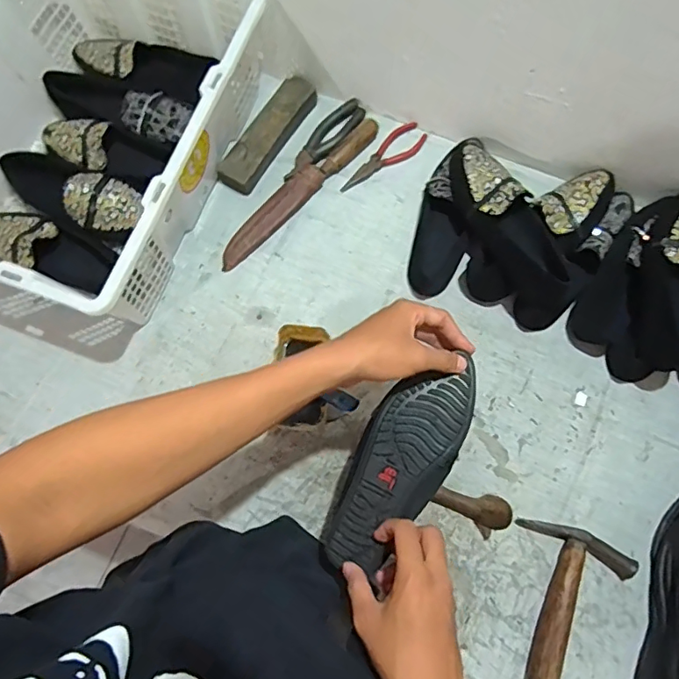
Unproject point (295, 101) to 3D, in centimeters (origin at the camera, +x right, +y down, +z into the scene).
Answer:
(-6.6, -35.3, 77.3)

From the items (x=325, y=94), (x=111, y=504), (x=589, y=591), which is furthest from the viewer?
(x=325, y=94)

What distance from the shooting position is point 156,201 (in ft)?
1.94

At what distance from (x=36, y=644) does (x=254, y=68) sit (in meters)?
0.74

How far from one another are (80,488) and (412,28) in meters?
0.63

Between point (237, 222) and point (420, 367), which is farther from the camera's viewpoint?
point (237, 222)

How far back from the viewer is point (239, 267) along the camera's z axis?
29.14 inches

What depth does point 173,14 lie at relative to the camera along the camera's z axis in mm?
751

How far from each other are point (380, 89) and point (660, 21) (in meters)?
0.37

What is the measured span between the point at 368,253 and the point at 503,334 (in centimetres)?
21.8

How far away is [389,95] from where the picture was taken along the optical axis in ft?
2.50

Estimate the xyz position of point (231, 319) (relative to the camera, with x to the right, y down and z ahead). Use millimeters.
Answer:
(-151, -27, 724)

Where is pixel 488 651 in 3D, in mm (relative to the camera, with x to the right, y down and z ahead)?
(174, 366, 611)

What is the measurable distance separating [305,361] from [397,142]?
0.50m

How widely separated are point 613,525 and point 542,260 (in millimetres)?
339

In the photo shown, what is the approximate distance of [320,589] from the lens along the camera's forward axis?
18.10 inches

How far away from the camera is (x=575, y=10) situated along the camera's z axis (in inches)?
21.19

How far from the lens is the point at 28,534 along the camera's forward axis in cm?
30.8

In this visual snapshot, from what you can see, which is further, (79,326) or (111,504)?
(79,326)

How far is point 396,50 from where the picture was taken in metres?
0.68

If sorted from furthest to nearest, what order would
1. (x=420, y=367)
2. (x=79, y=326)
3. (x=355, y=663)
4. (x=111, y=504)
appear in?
(x=79, y=326), (x=420, y=367), (x=355, y=663), (x=111, y=504)

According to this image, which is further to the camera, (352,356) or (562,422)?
(562,422)

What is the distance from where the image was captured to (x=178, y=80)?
805mm
